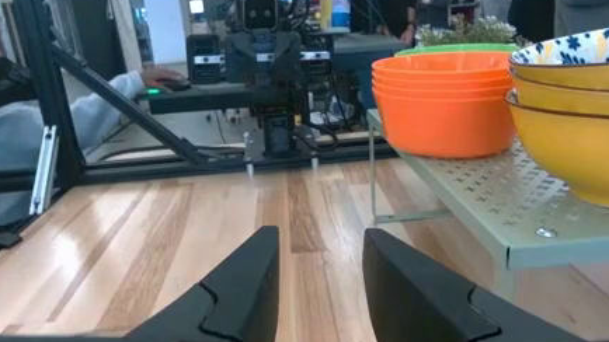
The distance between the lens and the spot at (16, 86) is eighty centimetres.
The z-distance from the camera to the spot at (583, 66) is twenty centimetres.
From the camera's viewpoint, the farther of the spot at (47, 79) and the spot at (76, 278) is the spot at (47, 79).
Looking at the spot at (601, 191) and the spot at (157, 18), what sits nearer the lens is the spot at (601, 191).
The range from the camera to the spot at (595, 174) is twenty-three centimetres.
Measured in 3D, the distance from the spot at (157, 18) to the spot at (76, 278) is three hundred eighty-six centimetres.
